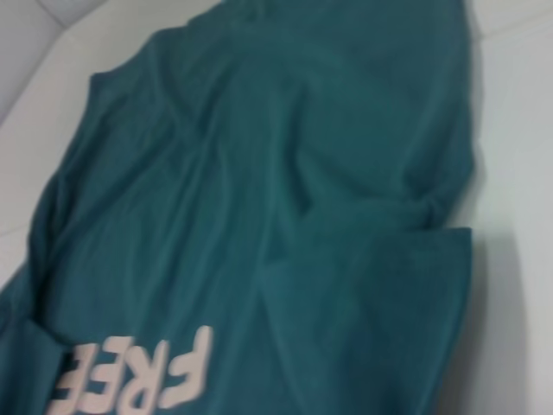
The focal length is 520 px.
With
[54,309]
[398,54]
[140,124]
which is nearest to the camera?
[398,54]

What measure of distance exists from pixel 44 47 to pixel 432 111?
1022 mm

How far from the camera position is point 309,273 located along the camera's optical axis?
0.295 meters

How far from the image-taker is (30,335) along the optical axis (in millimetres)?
426

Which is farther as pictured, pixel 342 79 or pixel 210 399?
pixel 342 79

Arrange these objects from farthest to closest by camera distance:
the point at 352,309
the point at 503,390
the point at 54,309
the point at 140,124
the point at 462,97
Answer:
the point at 140,124 → the point at 54,309 → the point at 462,97 → the point at 352,309 → the point at 503,390

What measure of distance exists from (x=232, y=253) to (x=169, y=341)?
68mm

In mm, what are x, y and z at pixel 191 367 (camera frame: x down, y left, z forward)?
(94, 54, 313)

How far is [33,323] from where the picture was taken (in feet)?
1.425

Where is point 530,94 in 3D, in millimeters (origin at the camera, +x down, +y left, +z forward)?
(-62, -133, 284)

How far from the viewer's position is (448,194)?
0.272 meters

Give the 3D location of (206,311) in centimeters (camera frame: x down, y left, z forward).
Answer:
(6.5, 4.8, 33.4)

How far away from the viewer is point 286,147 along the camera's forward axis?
38.7cm

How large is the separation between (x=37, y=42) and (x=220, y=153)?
84.7cm

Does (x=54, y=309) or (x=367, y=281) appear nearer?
(x=367, y=281)

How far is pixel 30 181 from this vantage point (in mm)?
694

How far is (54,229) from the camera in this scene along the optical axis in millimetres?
528

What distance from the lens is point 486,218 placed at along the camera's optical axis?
25.6 cm

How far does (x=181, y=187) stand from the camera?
17.61 inches

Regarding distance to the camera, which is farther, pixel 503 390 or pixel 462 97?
pixel 462 97

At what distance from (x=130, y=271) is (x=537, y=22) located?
0.330 metres

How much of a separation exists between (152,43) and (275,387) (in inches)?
21.15

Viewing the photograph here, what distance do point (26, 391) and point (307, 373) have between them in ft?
0.799
